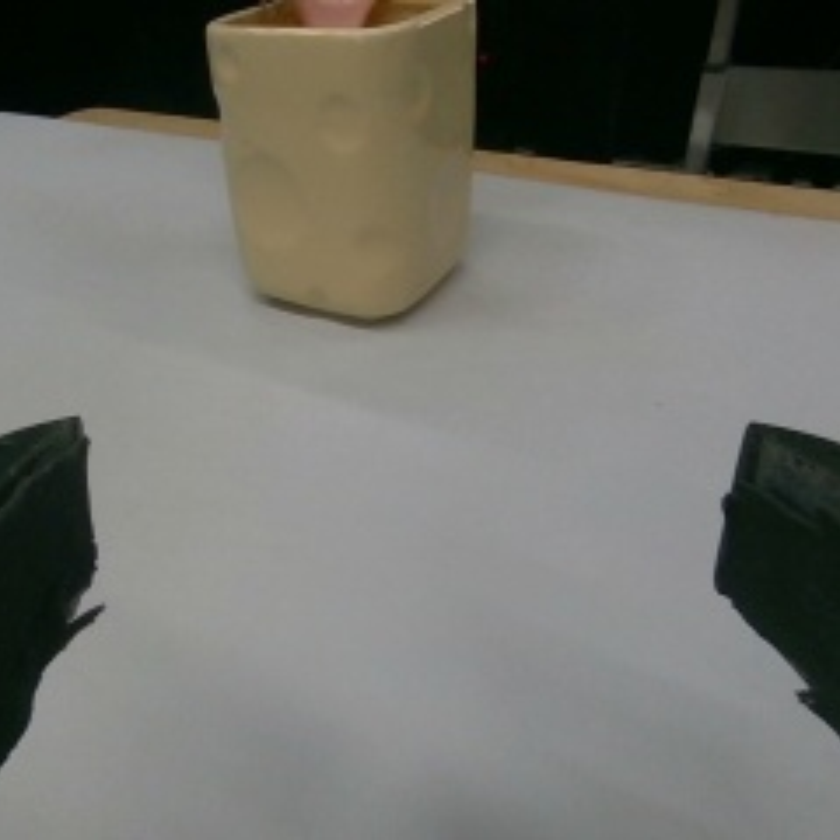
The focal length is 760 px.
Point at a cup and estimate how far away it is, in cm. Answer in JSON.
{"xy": [348, 155], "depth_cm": 26.5}
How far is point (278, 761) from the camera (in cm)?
16.6
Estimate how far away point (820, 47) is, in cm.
146.6
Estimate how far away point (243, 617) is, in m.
0.20
